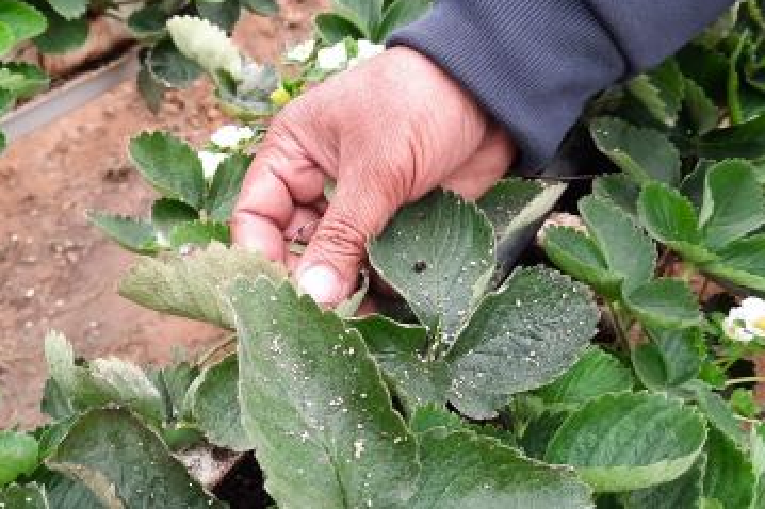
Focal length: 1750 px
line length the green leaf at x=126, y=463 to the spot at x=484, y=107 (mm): 275
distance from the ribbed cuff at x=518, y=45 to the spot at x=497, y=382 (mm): 202
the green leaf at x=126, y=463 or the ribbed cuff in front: green leaf
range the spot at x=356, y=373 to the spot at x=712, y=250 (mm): 286
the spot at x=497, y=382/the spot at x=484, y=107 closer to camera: spot at x=497, y=382
